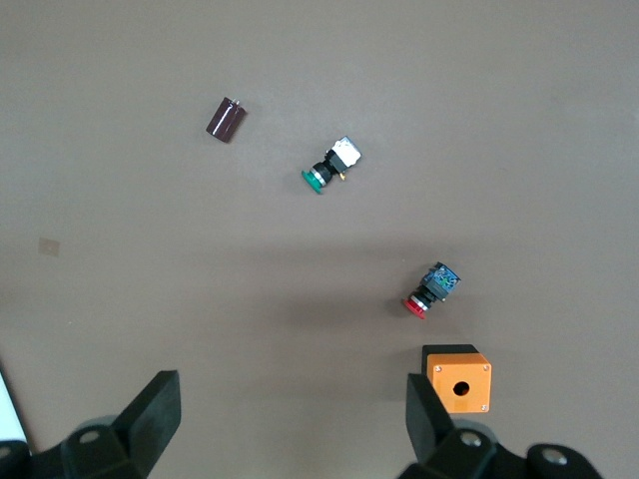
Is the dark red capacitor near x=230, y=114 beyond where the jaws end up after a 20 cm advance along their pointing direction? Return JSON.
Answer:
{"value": true}
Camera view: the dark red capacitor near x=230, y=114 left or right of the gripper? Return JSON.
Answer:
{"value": "left"}
